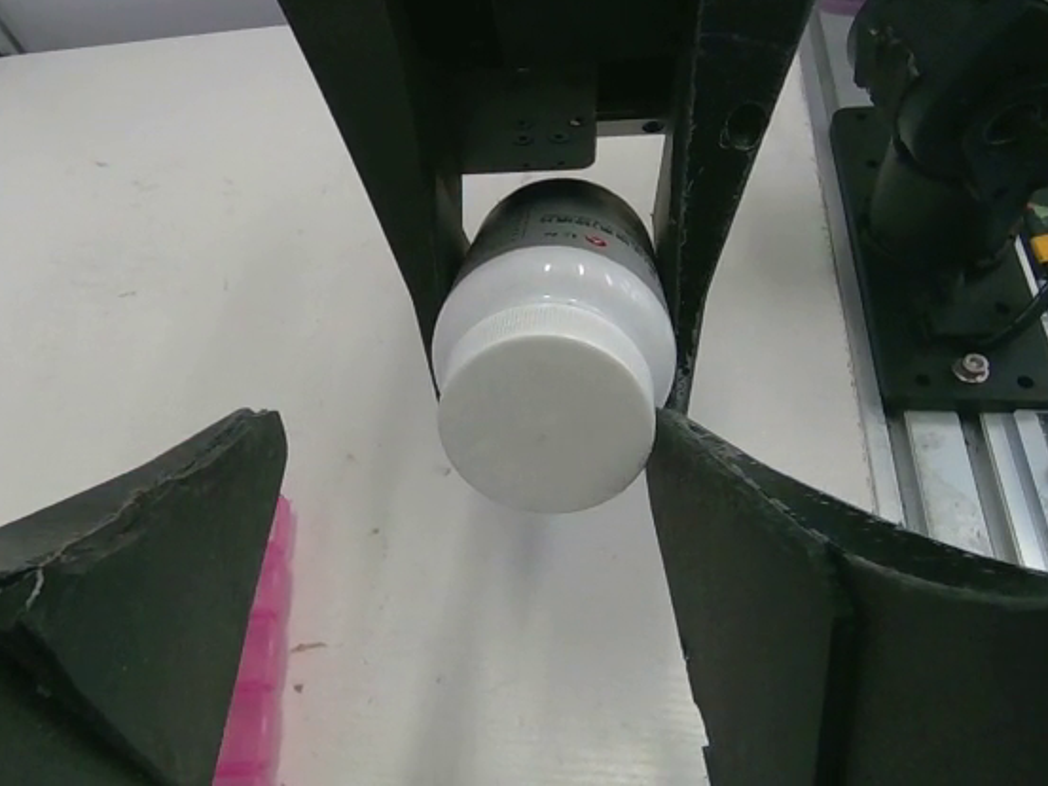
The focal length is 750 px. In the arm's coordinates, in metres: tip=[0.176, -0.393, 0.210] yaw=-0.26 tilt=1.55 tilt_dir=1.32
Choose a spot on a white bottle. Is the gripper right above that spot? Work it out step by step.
White bottle: pixel (554, 336)
Where the gripper would land: (559, 673)
Error right in the picture ≈ 0.022 m
Error up in the picture ≈ 0.001 m
Picture right, in the arm's axes = (cos(yaw), sin(yaw)) = (cos(-0.26), sin(-0.26)) = (0.966, -0.257)
Picture up, in the arm's axes = (-sin(yaw), cos(yaw)) = (0.257, 0.966)
Move = error right × picture right + error up × picture up = 0.022 × (0.966, -0.257) + 0.001 × (0.257, 0.966) = (0.022, -0.005) m
Goal = tip + move = (0.176, -0.393) + (0.022, -0.005) = (0.198, -0.398) m
Distance to move = √(0.022² + (-0.005)²) = 0.023 m
Lined up (within 0.02 m)? 0.023 ≥ 0.02, so no
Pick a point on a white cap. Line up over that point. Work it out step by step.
White cap: pixel (548, 398)
Where the gripper would land: (559, 673)
Error right in the picture ≈ 0.019 m
Error up in the picture ≈ -0.005 m, ignoring height (the point only appears above the landing spot because of the viewpoint)
Picture right, in the arm's axes = (cos(yaw), sin(yaw)) = (cos(-0.26), sin(-0.26)) = (0.966, -0.257)
Picture up, in the arm's axes = (-sin(yaw), cos(yaw)) = (0.257, 0.966)
Move = error right × picture right + error up × picture up = 0.019 × (0.966, -0.257) + (-0.005) × (0.257, 0.966) = (0.017, -0.010) m
Goal = tip + move = (0.176, -0.393) + (0.017, -0.010) = (0.193, -0.403) m
Distance to move = √(0.017² + (-0.010)²) = 0.01972 m
Lined up already (within 0.02 m)? 0.01972 < 0.02, so yes
